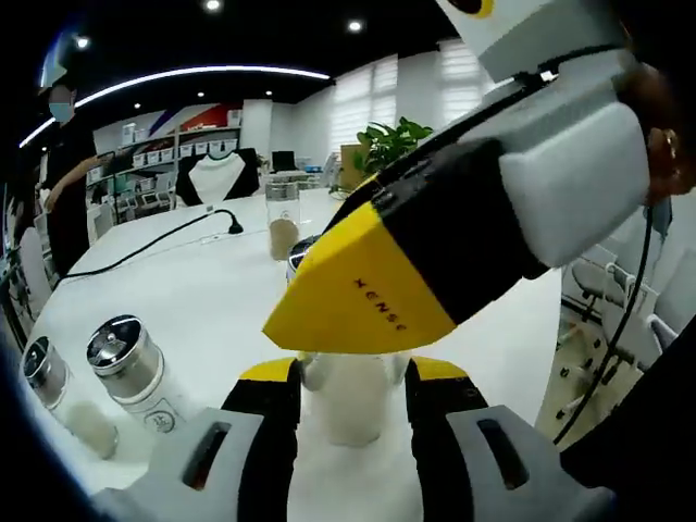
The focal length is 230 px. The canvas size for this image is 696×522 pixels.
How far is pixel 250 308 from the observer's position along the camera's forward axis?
9.37 inches

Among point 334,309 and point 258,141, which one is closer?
point 334,309

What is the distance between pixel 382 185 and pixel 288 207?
269mm

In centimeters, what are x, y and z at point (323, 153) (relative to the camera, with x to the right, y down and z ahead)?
(-65.6, -212.6, 426.7)

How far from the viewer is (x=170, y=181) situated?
2988mm

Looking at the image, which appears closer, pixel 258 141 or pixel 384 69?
pixel 384 69

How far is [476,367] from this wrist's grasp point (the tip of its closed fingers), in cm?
13.1

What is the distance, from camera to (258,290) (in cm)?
27.2

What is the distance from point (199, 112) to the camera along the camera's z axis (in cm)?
337.4

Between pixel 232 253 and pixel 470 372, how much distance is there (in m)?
0.401

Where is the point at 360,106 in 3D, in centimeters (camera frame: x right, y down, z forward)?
(7.6, -252.3, 317.4)

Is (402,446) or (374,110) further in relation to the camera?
(374,110)

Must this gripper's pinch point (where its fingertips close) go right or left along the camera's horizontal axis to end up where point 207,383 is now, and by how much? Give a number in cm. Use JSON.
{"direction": "left", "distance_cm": 11.8}

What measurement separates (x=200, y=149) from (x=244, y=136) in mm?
1038

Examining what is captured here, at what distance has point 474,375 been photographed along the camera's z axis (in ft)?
0.530

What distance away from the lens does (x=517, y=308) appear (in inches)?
9.95

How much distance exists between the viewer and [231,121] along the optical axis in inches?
148.90

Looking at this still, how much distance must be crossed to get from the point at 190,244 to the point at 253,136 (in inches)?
200.72

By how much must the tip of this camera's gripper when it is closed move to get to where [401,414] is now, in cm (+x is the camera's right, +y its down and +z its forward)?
(3.5, 6.0, 0.8)

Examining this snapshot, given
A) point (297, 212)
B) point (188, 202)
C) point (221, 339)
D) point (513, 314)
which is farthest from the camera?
point (188, 202)

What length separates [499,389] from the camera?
0.142 m

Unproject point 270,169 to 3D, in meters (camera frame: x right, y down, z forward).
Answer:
(-1.268, -1.327, 3.036)

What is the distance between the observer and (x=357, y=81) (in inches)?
120.60

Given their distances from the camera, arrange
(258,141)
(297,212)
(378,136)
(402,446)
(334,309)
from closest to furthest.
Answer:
(334,309)
(402,446)
(297,212)
(378,136)
(258,141)

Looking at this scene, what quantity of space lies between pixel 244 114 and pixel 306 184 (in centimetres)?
332.3

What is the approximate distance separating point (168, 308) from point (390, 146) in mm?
822

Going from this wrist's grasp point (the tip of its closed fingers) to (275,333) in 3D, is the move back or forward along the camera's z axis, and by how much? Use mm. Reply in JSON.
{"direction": "back", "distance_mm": 70}
